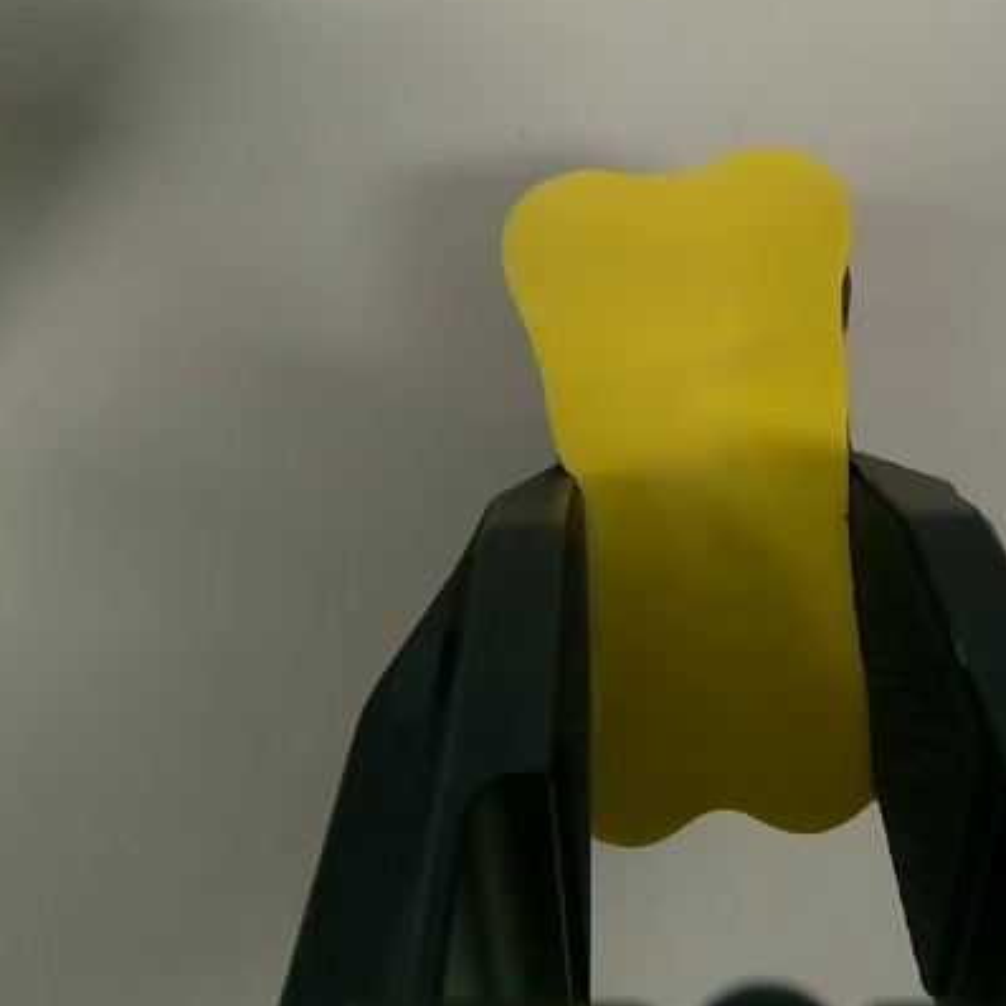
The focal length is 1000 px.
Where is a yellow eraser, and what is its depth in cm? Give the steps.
Pixel: (680, 295)
Endpoints: (672, 177), (718, 809)
Apparent span = sqrt((718 - 672)^2 + (809 - 177)^2) = 634 px
True span: about 5.9 cm
Distance = focal length * true span / apparent span = 1000 * 5.9 / 634 = 9.3 cm
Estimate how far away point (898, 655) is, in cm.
7.7
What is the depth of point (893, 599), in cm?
7.9
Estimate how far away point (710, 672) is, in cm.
8.9
